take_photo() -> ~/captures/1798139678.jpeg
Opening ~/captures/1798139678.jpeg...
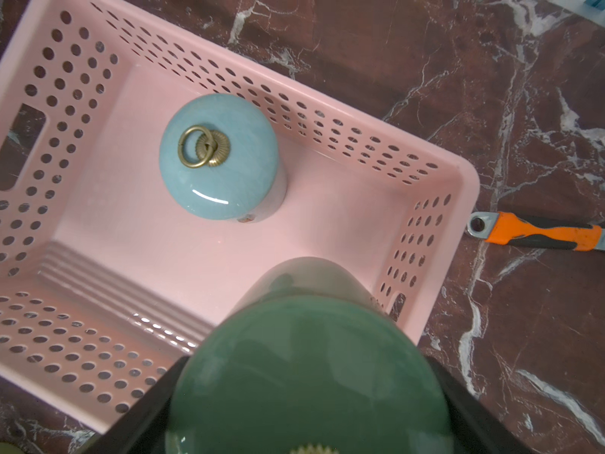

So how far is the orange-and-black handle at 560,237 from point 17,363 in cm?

Approx. 44.5 centimeters

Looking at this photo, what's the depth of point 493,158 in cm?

Approx. 24.9 centimeters

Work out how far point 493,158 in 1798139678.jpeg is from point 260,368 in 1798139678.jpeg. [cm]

Approx. 28.7 centimeters

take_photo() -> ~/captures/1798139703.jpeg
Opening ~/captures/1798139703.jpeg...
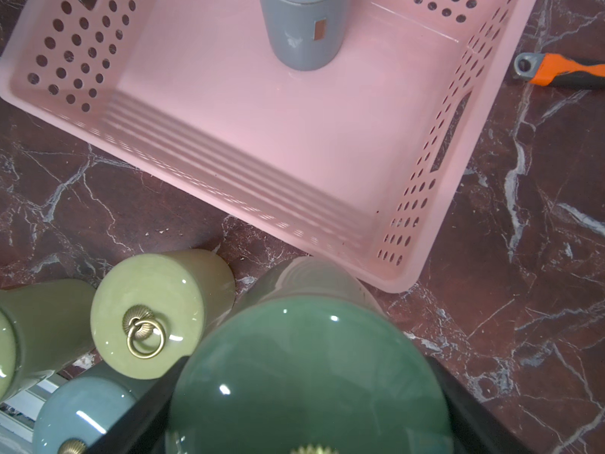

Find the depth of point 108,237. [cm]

Approx. 27.0 centimeters

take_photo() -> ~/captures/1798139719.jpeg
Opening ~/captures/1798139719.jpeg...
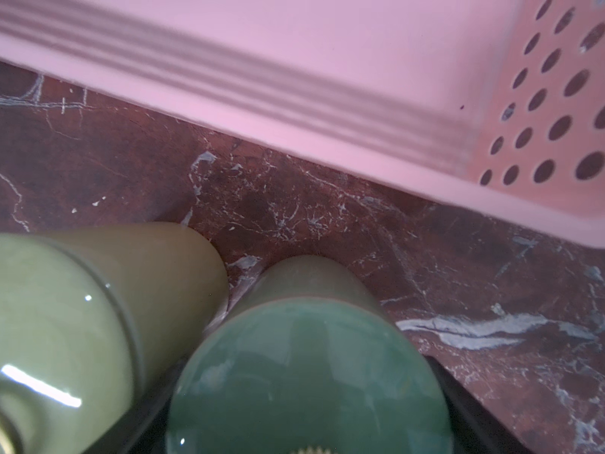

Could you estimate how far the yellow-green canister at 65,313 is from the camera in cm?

Approx. 7.0 centimeters

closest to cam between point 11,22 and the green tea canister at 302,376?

The green tea canister at 302,376

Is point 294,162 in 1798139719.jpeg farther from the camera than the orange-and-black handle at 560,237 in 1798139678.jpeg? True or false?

False

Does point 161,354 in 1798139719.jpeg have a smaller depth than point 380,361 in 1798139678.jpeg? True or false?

False

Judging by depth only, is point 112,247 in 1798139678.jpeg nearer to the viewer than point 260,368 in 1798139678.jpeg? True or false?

False

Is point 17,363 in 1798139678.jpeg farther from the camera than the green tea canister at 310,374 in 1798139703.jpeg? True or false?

True

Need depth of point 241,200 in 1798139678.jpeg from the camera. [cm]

Approx. 16.7 centimeters

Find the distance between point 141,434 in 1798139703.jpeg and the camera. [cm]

Approx. 6.4 centimeters

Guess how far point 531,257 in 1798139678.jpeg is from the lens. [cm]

Approx. 24.5 centimeters

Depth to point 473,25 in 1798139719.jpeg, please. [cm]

Approx. 13.5 centimeters

